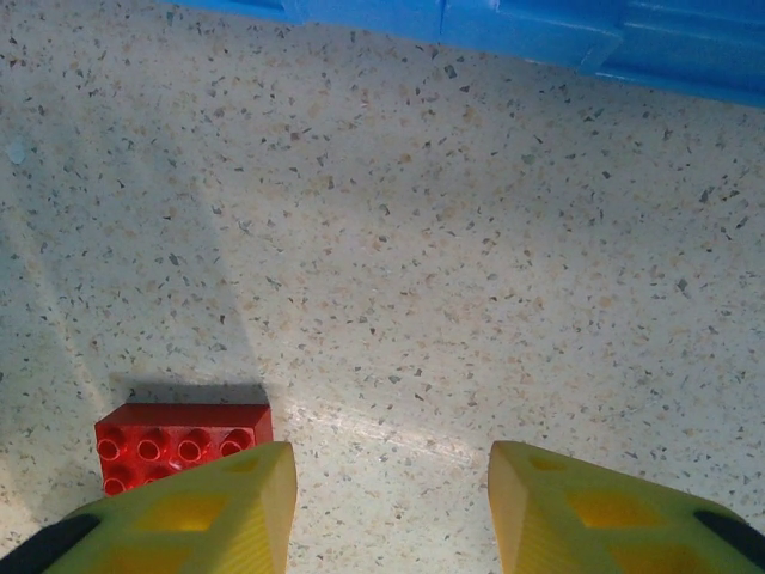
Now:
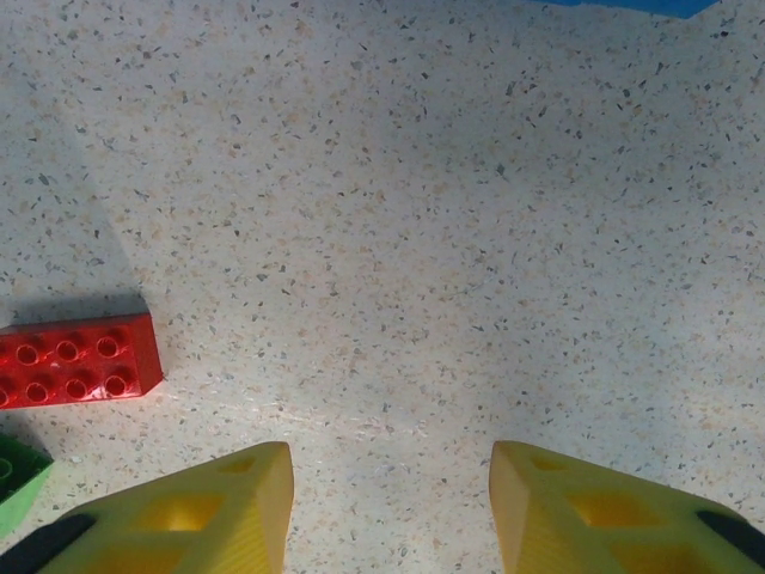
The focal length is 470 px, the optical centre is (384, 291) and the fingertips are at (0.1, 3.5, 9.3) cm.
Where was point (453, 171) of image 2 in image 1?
[626, 283]
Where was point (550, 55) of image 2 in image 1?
[761, 159]
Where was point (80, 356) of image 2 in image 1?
[202, 457]
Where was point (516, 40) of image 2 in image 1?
[722, 139]
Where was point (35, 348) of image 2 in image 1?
[157, 444]
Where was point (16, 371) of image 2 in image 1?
[135, 463]
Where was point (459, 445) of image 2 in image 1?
out of view
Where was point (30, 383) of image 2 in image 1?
[149, 478]
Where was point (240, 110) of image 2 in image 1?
[391, 200]
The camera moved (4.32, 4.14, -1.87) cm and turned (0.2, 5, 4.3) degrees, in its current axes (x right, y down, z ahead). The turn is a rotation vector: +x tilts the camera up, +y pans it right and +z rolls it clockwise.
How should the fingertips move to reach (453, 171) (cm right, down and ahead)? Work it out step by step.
In image 1: (626, 283)
Lens distortion: small
With the camera's turn undone = (626, 283) rotated by (-0.2, -5, -4.3) degrees = (575, 269)
Disparity in x = 575 − 453 = 122 px
Pixels from centre = 575 − 384 = 191 px
Depth = (focal length × move right − pixels from centre × move ahead) ÷ disparity = (470 × 4.32 − 191 × (-1.87)) ÷ 122 = (2030.4 − (-357.17)) ÷ 122 = 2387.57 ÷ 122 = 19.6 cm
Right of the camera = (x − centre x) × depth ÷ focal length = (453 − 384) × 19.6 ÷ 470 = 2.9 cm
Down from the camera = (y − centre y) × depth ÷ focal length = (171 − 291) × 19.6 ÷ 470 = -5.0 cm
Offset = (right, down, depth) − fingertips = (2.9, -5.0, 19.6) − (0.1, 3.5, 9.3) = (2.8, -8.5, 10.3) cm
Would closing now pinch that exact spot? no
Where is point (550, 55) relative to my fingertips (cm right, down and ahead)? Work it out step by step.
In image 1: (761, 159)
Lens distortion: small
With the camera's turn undone = (761, 159) rotated by (-0.2, -5, -4.3) degrees = (688, 144)
Disparity in x = 688 − 550 = 138 px
Pixels from centre = 688 − 384 = 304 px
Depth = (focal length × move right − pixels from centre × move ahead) ÷ disparity = (470 × 4.32 − 304 × (-1.87)) ÷ 138 = (2030.4 − (-568.48)) ÷ 138 = 2598.88 ÷ 138 = 18.8 cm
Right of the camera ≈ 6.7 cm
Down from the camera ≈ -9.6 cm
Offset = (right, down, depth) − fingertips = (6.7, -9.6, 18.8) − (0.1, 3.5, 9.3) = (6.6, -13.1, 9.5) cm
Would closing now pinch that exact spot? no
